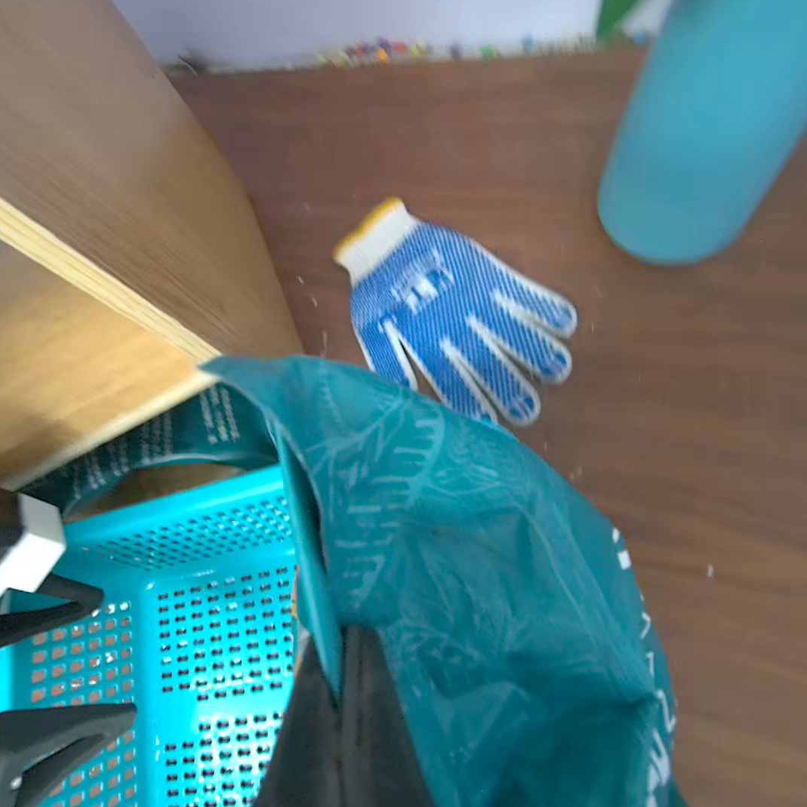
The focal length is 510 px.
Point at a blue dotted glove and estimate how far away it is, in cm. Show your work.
Position in the image: (458, 321)
Endpoints: (334, 258), (564, 381)
Span in the image = sqrt((564 - 334)^2 + (381 - 258)^2) = 261 px
Real span: about 21.1 cm
Distance = focal length * real span / span in the image = 510 * 21.1 / 261 = 41.2 cm
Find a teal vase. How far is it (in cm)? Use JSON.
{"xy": [720, 115], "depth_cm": 26.1}
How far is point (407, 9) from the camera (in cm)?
49.1
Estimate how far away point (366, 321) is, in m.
0.427
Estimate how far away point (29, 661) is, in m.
0.335
